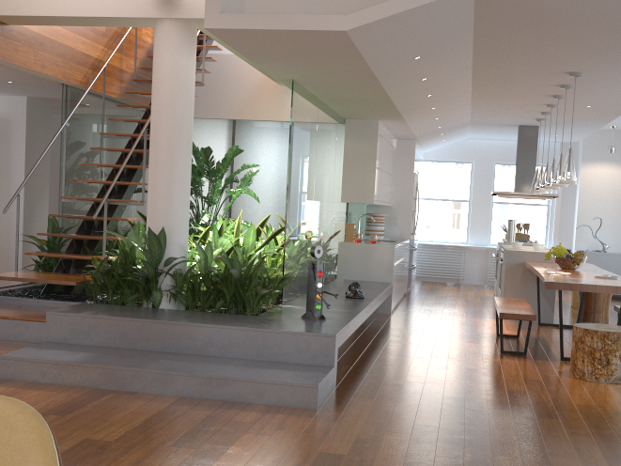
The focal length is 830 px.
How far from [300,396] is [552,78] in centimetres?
437

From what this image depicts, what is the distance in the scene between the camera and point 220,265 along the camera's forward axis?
6.66 meters

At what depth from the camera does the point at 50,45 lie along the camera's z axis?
7647 mm

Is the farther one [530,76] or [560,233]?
[560,233]

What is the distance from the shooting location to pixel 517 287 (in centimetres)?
976

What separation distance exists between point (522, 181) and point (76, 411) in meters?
8.61

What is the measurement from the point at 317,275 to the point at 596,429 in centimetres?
229

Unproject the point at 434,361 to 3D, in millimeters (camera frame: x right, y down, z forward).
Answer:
(1023, 1058, 6823)

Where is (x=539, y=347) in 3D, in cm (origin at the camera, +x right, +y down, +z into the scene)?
(218, 109, 787)

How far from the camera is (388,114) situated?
9.16m

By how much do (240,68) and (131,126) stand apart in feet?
5.63

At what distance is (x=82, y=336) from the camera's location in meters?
5.89

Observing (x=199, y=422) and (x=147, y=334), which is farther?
(x=147, y=334)

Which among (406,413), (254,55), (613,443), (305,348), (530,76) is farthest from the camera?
(530,76)

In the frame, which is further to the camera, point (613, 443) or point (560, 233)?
point (560, 233)

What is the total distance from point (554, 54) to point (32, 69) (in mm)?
4427

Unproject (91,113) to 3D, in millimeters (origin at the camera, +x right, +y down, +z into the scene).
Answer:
(-2289, -1250, 8793)

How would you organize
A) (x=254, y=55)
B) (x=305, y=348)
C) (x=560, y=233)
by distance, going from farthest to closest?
(x=560, y=233)
(x=254, y=55)
(x=305, y=348)

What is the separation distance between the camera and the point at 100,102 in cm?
898

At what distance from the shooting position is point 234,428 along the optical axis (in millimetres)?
4460

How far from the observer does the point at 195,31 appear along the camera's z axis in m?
6.51

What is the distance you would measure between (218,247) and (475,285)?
28.1 feet

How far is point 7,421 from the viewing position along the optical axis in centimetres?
192
